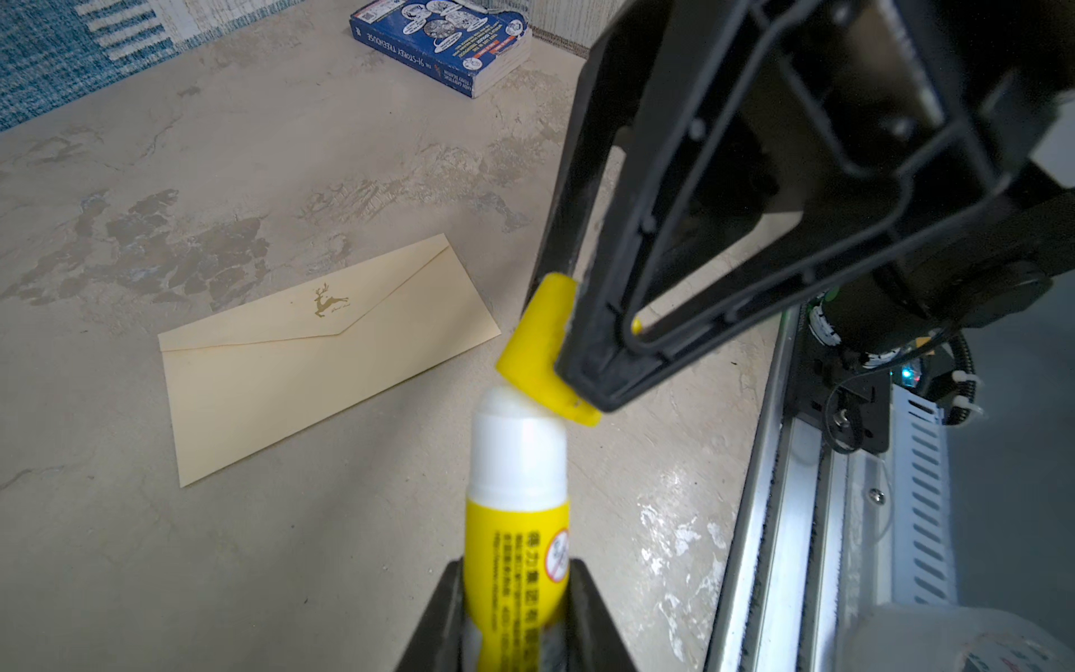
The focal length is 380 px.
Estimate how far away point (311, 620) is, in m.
0.201
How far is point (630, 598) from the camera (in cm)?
21.9
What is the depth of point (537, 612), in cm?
7.7
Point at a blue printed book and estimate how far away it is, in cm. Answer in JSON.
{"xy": [464, 43], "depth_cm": 46.1}
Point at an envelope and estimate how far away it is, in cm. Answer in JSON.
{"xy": [270, 365], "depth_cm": 26.7}
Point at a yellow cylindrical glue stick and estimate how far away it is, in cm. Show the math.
Pixel: (517, 563)
Opposite edges: (466, 528), (568, 528)
Apparent size = 568 − 466 = 102 px
True size ≈ 2.2 cm
Depth = focal length × true size / apparent size = 380 × 2.2 / 102 = 8.2 cm
